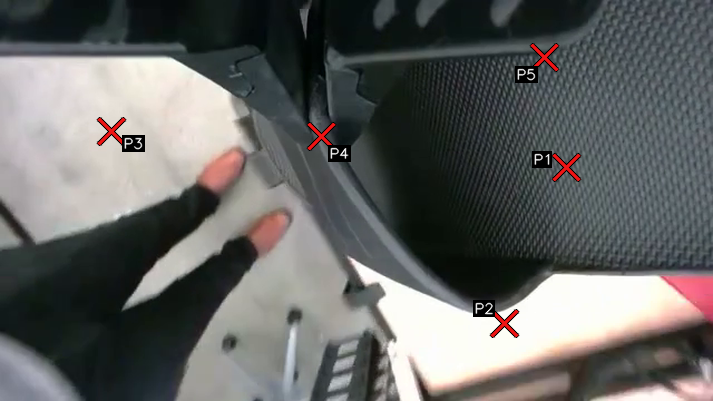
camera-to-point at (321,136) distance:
3.4 inches.
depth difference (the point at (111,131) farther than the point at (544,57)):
46.9 inches.
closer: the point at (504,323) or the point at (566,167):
The point at (566,167).
